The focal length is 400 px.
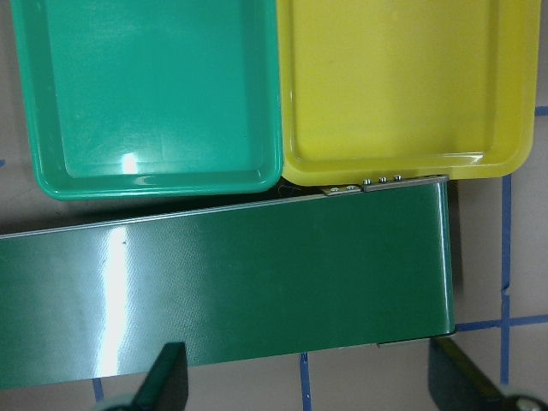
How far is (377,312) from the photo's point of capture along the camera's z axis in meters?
0.384

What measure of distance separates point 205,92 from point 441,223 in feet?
0.870

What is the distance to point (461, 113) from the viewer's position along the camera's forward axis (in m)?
0.420

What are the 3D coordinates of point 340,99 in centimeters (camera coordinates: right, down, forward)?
(6.7, -11.1, 41.6)

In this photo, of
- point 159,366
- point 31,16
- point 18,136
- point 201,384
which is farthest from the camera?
point 201,384

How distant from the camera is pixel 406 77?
1.356 feet

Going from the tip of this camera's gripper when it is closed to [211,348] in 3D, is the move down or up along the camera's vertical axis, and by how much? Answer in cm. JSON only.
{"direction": "down", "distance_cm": 8.1}

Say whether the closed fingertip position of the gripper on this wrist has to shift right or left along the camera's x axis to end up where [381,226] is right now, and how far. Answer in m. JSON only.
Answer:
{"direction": "right", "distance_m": 0.087}

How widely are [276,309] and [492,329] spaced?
269 mm

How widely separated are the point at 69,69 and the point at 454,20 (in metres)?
0.395

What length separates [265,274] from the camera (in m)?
0.377

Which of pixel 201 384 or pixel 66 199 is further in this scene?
pixel 201 384

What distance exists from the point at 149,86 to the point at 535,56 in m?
0.382

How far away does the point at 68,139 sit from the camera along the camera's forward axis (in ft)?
1.369

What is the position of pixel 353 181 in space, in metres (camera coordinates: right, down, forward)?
(0.079, -0.025, 0.404)

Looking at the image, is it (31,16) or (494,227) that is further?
(494,227)

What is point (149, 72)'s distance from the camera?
406 millimetres

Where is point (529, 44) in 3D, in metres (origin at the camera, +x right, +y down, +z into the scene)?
(0.244, -0.155, 0.381)

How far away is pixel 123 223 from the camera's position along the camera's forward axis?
0.369 metres

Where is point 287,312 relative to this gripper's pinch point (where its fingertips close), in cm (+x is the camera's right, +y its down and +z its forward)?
(-0.1, 4.6, 22.3)

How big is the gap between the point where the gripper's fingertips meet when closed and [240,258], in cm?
21.9

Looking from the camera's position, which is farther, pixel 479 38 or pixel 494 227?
pixel 494 227

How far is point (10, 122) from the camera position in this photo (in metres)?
0.415

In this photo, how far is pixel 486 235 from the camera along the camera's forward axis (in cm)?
44.5

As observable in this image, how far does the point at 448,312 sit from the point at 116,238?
322 mm

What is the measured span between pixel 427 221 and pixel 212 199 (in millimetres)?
218

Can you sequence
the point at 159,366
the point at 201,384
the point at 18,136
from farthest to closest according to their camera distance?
the point at 201,384
the point at 18,136
the point at 159,366
